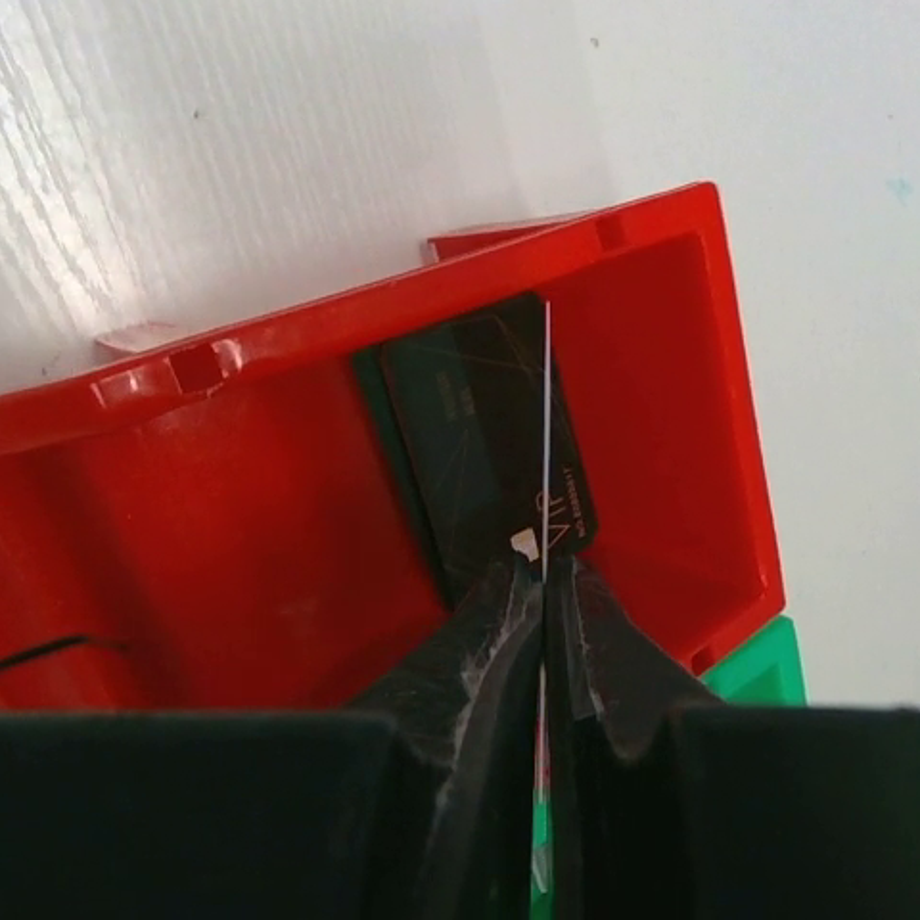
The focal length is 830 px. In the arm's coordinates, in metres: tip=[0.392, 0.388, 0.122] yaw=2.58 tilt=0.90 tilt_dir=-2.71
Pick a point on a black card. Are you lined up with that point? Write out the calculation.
Black card: at (464, 374)
Going straight down, the gripper lands at: (336, 472)
Offset right in the picture ≈ 0.034 m
Offset up in the picture ≈ 0.027 m
Picture right, in the arm's axes = (cos(yaw), sin(yaw)) = (cos(2.58), sin(2.58)) = (-0.846, 0.533)
Picture up, in the arm's axes = (-sin(yaw), cos(yaw)) = (-0.533, -0.846)
Move = offset right × picture right + offset up × picture up = 0.034 × (-0.846, 0.533) + 0.027 × (-0.533, -0.846) = (-0.043, -0.005) m
Goal = tip + move = (0.392, 0.388) + (-0.043, -0.005) = (0.349, 0.383) m
Distance to move = √((-0.043)² + (-0.005)²) = 0.043 m
Lined up (within 0.02 m)? 0.043 ≥ 0.02, so no
